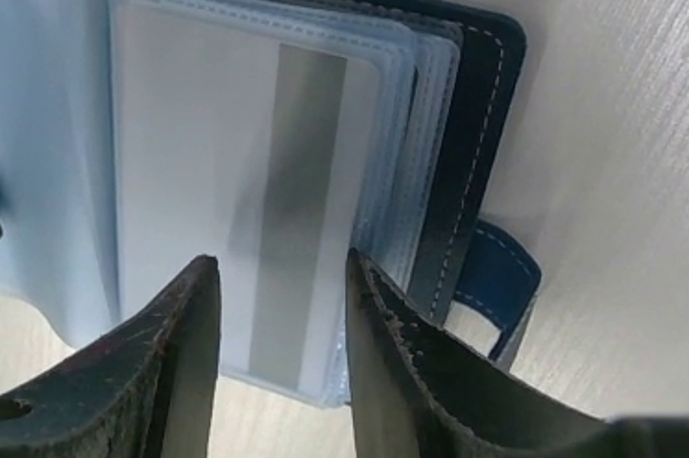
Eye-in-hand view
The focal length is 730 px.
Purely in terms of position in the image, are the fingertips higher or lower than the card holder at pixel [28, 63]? The fingertips are lower in the image.
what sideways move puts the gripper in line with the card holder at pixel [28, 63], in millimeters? Estimate: 57 millimeters to the left.
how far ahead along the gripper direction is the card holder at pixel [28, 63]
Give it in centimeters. It's 4.1 centimeters.
